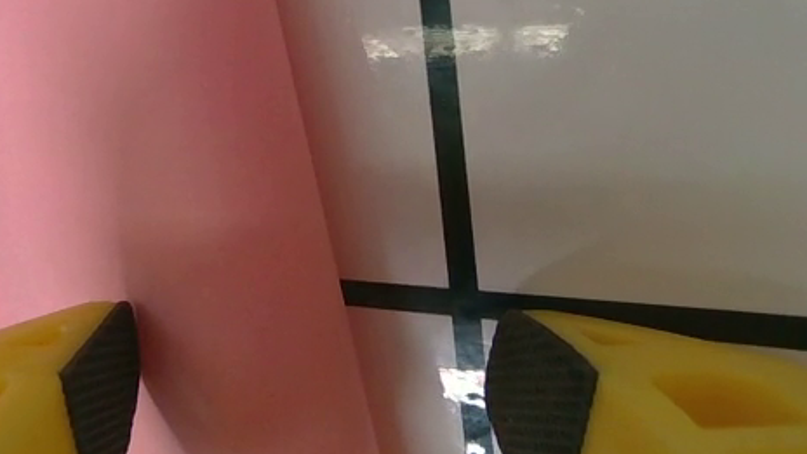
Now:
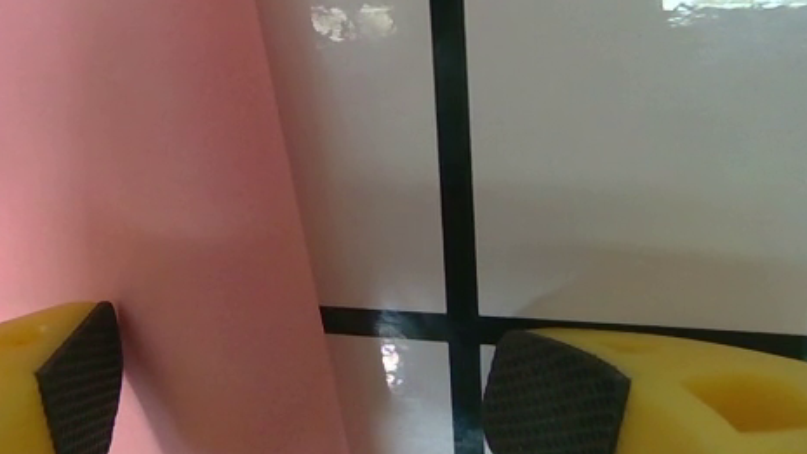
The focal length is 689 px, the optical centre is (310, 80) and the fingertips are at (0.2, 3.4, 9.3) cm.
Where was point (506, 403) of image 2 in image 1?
[501, 377]
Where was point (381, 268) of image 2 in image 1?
[392, 248]
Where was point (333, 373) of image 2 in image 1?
[353, 345]
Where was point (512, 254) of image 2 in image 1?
[506, 237]
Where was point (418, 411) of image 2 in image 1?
[428, 381]
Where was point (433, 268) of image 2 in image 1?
[436, 248]
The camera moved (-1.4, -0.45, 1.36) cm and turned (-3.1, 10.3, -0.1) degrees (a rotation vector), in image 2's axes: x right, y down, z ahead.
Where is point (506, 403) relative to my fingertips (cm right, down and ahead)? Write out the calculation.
Match in image 1: (501, 377)
Lens distortion: small
Corrected for the turn = (501, 377) rotated by (3.1, -10.3, 0.1) degrees = (370, 325)
Parallax in x = 370 - 506 = -136 px
Pixels from centre = 370 - 310 = 60 px
Depth = (focal length * move right - pixels from centre * move ahead) / parallax = (689 * (-1.4) - 60 * 1.36) / (-136) = (-964.6 - 81.6) / (-136) = -1046.2 / (-136) = 7.7 cm
Right of the camera = (x - centre x) * depth / focal length = (506 - 310) * 7.7 / 689 = 2.2 cm
Down from the camera = (y - centre y) * depth / focal length = (403 - 80) * 7.7 / 689 = 3.6 cm
From the fingertips = (right, down, depth) - fingertips = (2.2, 3.6, 7.7) - (0.2, 3.4, 9.3) = (2.0, 0.2, -1.6) cm
Would the fingertips close on that exact spot? maybe
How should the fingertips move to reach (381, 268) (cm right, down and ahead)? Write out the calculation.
Match in image 1: (392, 248)
Lens distortion: small
Corrected for the turn = (392, 248) rotated by (3.1, -10.3, 0.1) degrees = (267, 208)
Parallax in x = 267 - 381 = -114 px
Pixels from centre = 267 - 310 = -43 px
Depth = (focal length * move right - pixels from centre * move ahead) / parallax = (689 * (-1.4) - (-43) * 1.36) / (-114) = (-964.6 - (-58.48)) / (-114) = -906.12 / (-114) = 7.9 cm
Right of the camera = (x - centre x) * depth / focal length = (381 - 310) * 7.9 / 689 = 0.8 cm
Down from the camera = (y - centre y) * depth / focal length = (268 - 80) * 7.9 / 689 = 2.2 cm
From the fingertips = (right, down, depth) - fingertips = (0.8, 2.2, 7.9) - (0.2, 3.4, 9.3) = (0.6, -1.2, -1.4) cm
Would the fingertips close on that exact spot? maybe
